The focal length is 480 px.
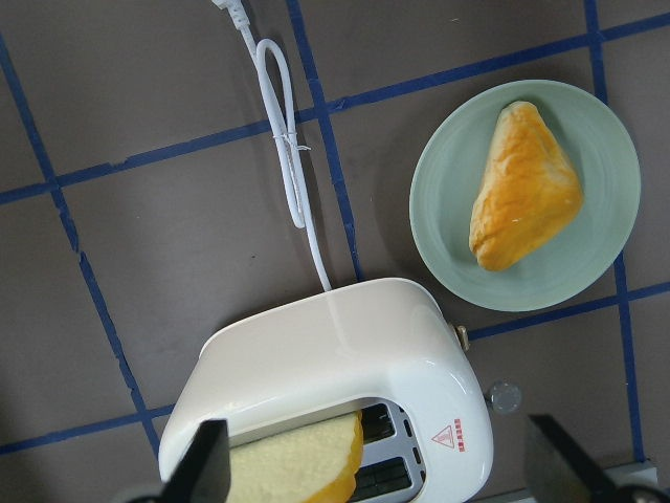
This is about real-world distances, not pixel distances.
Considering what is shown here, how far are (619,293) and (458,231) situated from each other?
17.3cm

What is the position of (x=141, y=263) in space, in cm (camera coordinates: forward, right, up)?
(44.5, -18.4, -1.4)

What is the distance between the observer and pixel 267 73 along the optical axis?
1.296ft

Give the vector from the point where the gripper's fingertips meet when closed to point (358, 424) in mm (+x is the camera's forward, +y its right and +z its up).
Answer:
(143, 0, -51)

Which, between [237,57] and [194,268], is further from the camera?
[194,268]

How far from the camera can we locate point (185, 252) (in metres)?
0.444

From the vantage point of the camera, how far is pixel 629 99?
0.419 m

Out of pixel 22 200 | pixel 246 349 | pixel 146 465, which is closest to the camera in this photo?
pixel 246 349

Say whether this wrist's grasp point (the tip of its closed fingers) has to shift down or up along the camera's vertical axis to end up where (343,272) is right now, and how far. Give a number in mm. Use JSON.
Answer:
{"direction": "up", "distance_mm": 37}

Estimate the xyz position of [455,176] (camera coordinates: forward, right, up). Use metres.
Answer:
(0.428, 0.101, 0.063)

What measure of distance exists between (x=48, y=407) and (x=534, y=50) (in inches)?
22.18

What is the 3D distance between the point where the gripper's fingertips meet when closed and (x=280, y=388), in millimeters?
164

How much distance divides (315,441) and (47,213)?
1.052ft

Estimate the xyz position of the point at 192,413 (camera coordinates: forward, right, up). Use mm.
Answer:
(322, -100, -110)

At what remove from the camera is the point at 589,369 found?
483 millimetres

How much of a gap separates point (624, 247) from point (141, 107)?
45.3cm

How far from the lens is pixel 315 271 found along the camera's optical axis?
0.451 metres

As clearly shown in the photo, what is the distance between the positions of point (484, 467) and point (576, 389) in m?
0.222

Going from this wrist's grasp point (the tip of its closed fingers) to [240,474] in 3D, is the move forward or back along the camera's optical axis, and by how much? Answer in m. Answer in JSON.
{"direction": "forward", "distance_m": 0.119}

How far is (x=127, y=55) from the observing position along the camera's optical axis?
0.400 metres

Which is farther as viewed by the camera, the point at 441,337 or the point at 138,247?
the point at 138,247

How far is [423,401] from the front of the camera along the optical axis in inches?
12.02

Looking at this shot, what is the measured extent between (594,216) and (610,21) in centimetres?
16.5

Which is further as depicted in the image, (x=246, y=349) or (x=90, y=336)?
(x=90, y=336)

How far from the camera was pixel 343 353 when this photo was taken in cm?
32.7

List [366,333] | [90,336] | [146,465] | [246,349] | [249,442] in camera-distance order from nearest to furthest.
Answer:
[249,442] → [366,333] → [246,349] → [90,336] → [146,465]

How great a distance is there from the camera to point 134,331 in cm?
46.2
